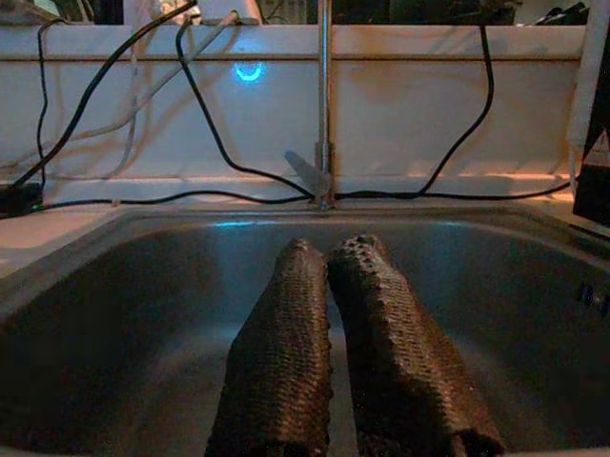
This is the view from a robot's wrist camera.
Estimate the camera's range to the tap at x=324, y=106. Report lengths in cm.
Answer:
48.8 cm
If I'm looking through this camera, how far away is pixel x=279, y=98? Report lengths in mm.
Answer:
511 mm
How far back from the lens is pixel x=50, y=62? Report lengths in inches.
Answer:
19.2 in
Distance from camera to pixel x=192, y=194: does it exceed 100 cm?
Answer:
nope
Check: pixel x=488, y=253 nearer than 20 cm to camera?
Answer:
nope
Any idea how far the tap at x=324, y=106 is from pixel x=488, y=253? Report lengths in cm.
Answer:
26.9 cm
